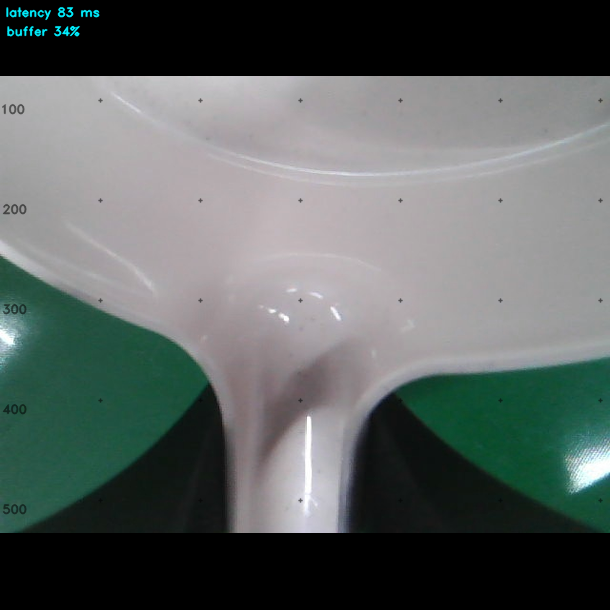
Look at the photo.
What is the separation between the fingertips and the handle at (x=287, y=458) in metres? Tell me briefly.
Distance from the fingertips to the handle at (x=287, y=458): 0.018 metres.
